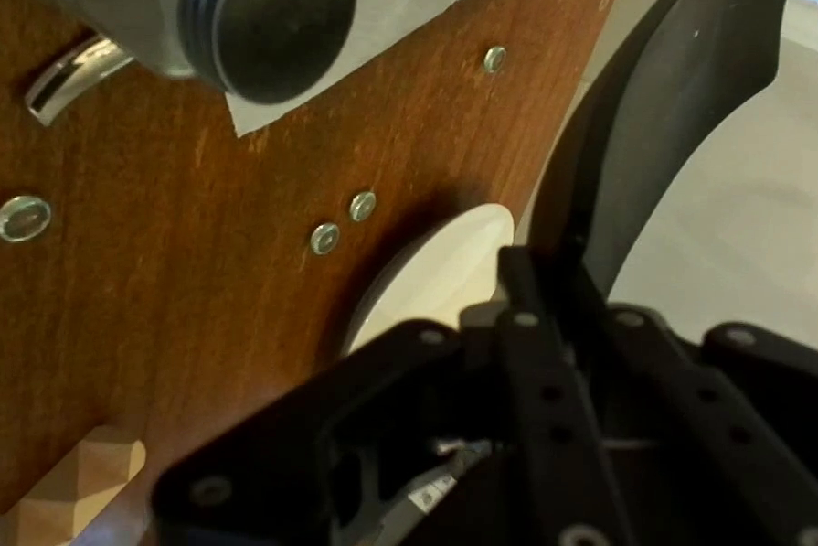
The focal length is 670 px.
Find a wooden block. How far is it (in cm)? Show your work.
Position in the image: (79, 482)
Opposite edges: (51, 469), (96, 516)
Apparent size = √((96 − 51)² + (516 − 469)²) = 65 px
Actual size ≈ 3.2 cm
Depth = focal length × actual size / apparent size = 670 × 3.2 / 65 = 33.0 cm
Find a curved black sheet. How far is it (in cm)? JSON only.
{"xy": [673, 80], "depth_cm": 17.0}
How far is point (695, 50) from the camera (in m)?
0.169
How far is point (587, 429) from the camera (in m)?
0.090
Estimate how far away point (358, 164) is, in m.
0.394
